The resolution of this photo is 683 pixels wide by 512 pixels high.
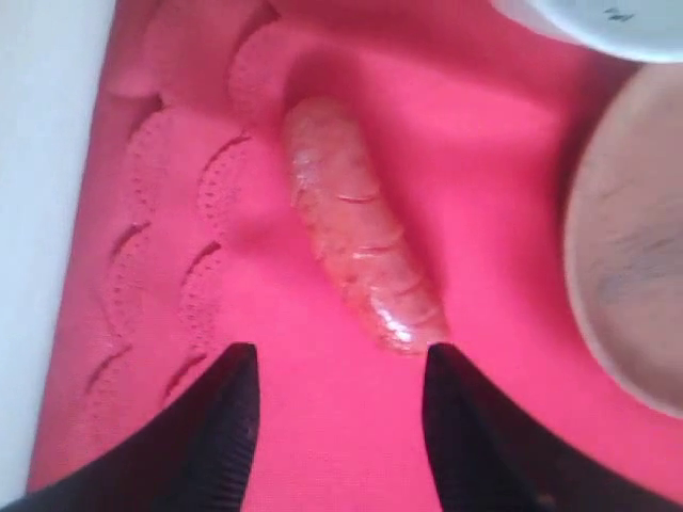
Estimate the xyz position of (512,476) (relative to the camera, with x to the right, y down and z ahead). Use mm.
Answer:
(22, 31, 69)

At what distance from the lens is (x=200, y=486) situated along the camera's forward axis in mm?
74

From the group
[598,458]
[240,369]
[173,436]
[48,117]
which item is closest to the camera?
[173,436]

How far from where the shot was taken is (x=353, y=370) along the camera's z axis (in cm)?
19.2

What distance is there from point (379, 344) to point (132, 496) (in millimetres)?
117

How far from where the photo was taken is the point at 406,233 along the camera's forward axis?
188 mm

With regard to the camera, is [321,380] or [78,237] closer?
[78,237]

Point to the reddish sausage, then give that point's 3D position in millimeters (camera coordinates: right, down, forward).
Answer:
(351, 257), at (4, 7, 161)

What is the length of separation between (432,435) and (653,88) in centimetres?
15.5

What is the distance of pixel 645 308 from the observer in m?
0.20

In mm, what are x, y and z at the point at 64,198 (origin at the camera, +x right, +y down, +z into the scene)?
(-87, -12, 169)

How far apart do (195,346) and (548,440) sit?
0.417ft

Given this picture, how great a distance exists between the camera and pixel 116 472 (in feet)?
0.23

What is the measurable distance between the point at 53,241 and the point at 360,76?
11.3 cm

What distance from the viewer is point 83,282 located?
0.542ft

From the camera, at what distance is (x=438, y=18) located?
0.18 meters

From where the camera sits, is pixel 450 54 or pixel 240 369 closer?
pixel 240 369

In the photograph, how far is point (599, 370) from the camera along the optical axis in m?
0.21
